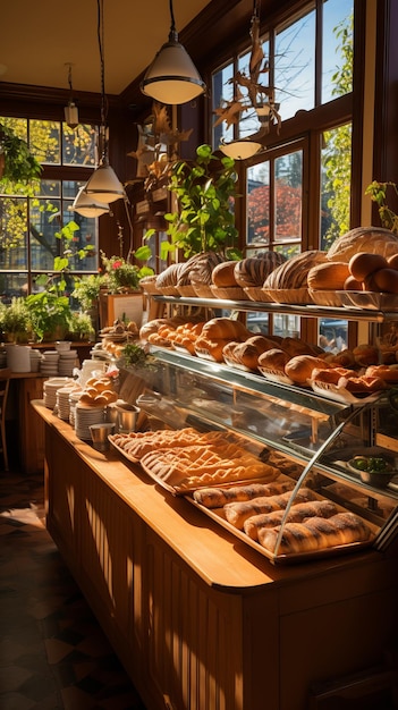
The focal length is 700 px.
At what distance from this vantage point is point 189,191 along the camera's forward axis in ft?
16.6

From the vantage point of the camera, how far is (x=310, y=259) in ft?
7.79

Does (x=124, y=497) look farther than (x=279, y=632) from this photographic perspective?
Yes

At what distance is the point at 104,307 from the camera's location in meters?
6.43

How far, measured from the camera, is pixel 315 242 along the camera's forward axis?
4.46m

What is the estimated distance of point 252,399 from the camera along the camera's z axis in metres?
2.70

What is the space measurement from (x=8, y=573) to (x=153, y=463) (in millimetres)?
1798

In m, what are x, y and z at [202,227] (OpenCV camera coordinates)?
(0.02, -0.90, 4.93)

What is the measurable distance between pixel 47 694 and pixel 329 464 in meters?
1.71

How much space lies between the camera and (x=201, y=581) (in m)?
2.14

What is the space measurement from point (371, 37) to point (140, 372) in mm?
2163

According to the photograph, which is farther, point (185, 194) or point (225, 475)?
point (185, 194)

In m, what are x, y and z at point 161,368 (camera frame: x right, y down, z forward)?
(-0.20, 0.07, 3.69)

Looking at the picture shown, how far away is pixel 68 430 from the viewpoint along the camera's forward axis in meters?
3.99

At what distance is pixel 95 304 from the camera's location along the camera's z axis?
730cm

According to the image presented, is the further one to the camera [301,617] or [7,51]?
[7,51]

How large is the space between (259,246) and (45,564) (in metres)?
2.67

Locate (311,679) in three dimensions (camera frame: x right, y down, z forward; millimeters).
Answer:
(316, 913, 1963)

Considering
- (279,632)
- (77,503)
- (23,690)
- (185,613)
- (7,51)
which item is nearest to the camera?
(279,632)

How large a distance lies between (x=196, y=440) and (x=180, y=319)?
3.40ft

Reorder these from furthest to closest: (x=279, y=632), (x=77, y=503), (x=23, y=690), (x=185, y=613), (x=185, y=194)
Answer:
(x=185, y=194), (x=77, y=503), (x=23, y=690), (x=185, y=613), (x=279, y=632)

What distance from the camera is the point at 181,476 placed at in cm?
260

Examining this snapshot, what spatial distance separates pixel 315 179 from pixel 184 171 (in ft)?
4.60
